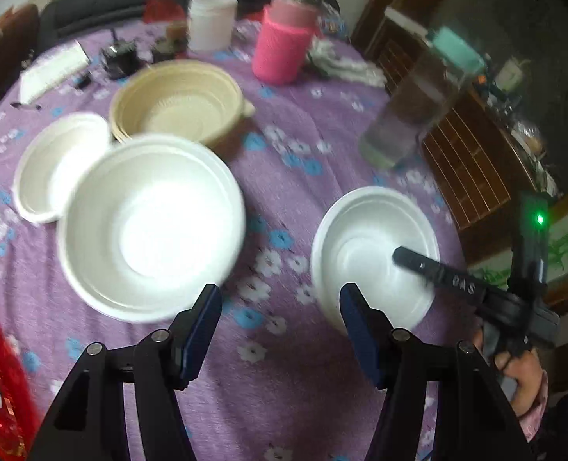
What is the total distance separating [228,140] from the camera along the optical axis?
254 millimetres

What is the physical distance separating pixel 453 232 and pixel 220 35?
50.1 centimetres

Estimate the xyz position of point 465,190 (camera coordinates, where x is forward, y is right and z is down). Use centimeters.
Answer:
(70.2, 67.9, -14.3)

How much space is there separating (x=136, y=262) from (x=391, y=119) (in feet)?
1.034

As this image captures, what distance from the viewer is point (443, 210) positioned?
306mm

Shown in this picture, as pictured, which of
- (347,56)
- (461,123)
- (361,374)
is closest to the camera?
(361,374)

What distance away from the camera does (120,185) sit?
176 millimetres

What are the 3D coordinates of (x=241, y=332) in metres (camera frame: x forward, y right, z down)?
(0.187, -0.035, 0.085)

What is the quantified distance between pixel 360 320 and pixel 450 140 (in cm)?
95.4

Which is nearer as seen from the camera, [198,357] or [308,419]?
[198,357]

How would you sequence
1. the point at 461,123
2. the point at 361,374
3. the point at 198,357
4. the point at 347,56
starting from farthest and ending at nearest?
the point at 461,123 → the point at 347,56 → the point at 361,374 → the point at 198,357

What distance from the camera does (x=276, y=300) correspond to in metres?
0.206

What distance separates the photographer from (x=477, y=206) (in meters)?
0.662

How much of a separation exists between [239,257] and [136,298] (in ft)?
0.319

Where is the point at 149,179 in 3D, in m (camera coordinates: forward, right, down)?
(0.192, -0.122, -0.046)

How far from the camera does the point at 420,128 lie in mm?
229

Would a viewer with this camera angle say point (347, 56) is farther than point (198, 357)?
Yes

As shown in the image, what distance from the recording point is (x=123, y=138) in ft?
0.583

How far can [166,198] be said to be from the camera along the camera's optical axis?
204mm

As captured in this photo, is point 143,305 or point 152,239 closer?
point 143,305

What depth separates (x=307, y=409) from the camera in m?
0.171

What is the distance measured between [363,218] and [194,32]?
1.325 feet

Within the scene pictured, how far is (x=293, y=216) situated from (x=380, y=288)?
112 millimetres
